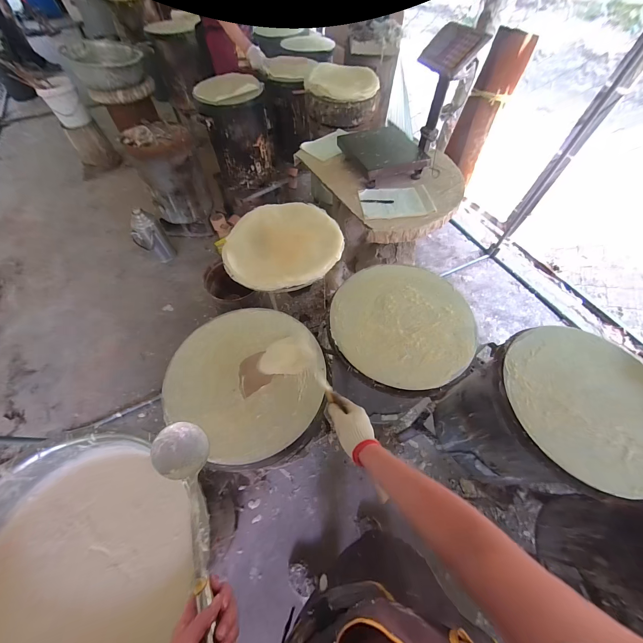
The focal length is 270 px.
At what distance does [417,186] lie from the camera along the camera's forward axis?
1208mm

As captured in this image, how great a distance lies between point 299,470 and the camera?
127.3cm

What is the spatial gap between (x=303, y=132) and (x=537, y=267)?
6.654 ft

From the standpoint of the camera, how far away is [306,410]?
2.084 feet

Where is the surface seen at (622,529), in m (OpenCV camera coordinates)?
(0.724, 0.502, 0.657)

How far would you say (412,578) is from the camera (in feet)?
1.53

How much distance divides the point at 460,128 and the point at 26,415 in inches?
131.57

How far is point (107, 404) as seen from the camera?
1.45 meters

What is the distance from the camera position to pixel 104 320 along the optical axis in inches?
64.44

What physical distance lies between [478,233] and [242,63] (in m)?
2.24

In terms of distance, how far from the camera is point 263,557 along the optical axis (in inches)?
45.22

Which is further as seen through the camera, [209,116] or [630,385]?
[209,116]

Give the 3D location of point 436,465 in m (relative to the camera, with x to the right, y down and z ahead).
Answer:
(0.572, 0.718, 1.362)

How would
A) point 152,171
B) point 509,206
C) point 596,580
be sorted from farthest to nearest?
1. point 509,206
2. point 152,171
3. point 596,580

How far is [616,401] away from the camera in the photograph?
2.088 feet

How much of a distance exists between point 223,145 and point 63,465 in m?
1.86

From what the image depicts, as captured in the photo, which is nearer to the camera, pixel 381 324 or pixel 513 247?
pixel 381 324

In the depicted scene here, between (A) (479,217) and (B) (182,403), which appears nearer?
(B) (182,403)

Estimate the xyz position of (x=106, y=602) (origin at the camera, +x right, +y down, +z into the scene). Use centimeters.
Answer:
(-46.8, 61.2, 59.4)

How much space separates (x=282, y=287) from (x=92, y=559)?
77.6cm

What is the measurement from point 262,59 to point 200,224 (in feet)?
3.81

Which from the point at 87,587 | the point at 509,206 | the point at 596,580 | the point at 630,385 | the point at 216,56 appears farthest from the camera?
the point at 509,206

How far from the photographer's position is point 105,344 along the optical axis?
154.5cm
